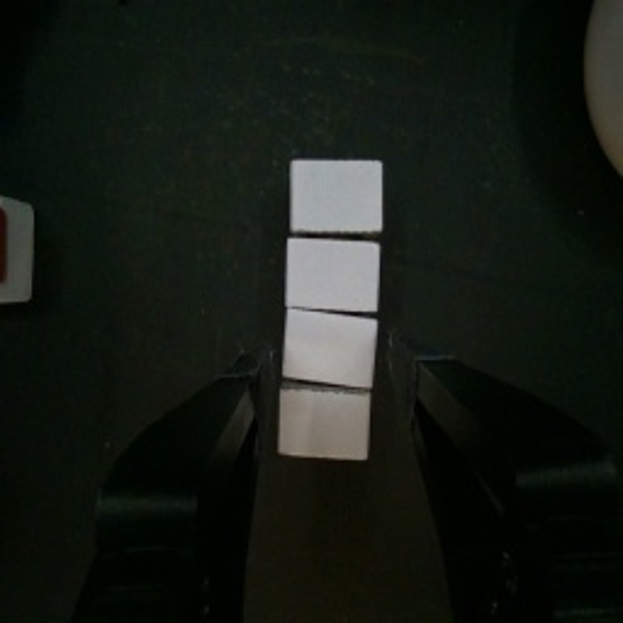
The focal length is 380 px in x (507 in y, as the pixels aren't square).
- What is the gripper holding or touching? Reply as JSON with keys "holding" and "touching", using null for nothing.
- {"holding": null, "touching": null}
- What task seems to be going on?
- Lining up or picking up small white blocks
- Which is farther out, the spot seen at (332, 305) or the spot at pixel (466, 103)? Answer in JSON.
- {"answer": "spot at pixel (466, 103)"}
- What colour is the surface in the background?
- Very dark, blackish green
